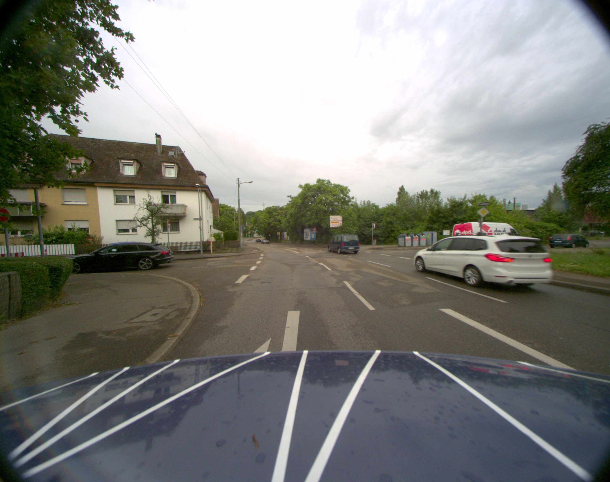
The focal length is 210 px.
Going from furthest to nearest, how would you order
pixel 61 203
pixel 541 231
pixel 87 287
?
pixel 541 231
pixel 61 203
pixel 87 287

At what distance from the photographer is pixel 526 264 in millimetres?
5173

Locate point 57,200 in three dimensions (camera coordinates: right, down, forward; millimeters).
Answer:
(-21974, -3757, 18938)

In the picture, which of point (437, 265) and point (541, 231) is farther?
point (541, 231)

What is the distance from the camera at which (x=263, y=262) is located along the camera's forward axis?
15.4 m

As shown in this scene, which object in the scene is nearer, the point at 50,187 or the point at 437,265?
the point at 50,187

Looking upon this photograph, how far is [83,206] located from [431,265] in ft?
91.6

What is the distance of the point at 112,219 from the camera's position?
2028 centimetres

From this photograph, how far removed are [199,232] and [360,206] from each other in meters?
37.1

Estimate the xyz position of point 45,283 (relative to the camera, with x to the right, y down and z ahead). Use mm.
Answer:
(-5522, 854, 4537)

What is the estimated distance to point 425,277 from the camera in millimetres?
8893

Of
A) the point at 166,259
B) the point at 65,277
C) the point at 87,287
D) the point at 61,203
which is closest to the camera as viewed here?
the point at 65,277

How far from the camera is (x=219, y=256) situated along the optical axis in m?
18.3

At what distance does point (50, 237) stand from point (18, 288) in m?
19.2

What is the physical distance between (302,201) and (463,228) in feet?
74.9

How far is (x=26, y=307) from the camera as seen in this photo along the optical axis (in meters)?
4.04

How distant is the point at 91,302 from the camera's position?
5549 millimetres

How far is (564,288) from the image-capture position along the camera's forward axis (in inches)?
192

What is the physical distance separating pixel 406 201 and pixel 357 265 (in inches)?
1401

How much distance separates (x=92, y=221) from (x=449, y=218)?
138 ft

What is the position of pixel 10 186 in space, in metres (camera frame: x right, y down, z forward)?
(-6.27, -1.20, 4.54)

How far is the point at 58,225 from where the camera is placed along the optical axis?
19062mm

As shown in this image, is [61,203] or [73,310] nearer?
[73,310]
